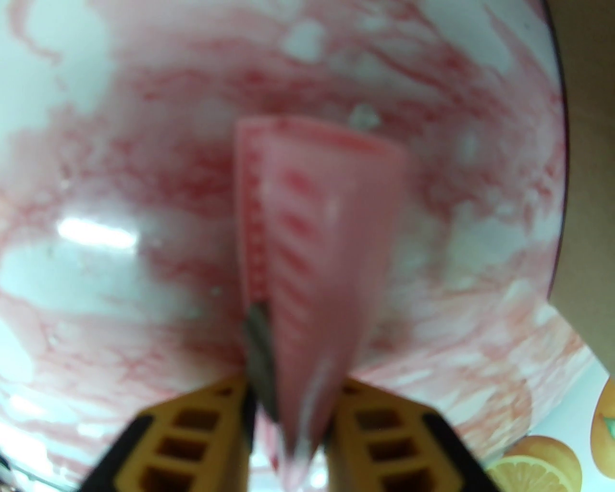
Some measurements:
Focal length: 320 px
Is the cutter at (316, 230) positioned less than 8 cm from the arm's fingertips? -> yes
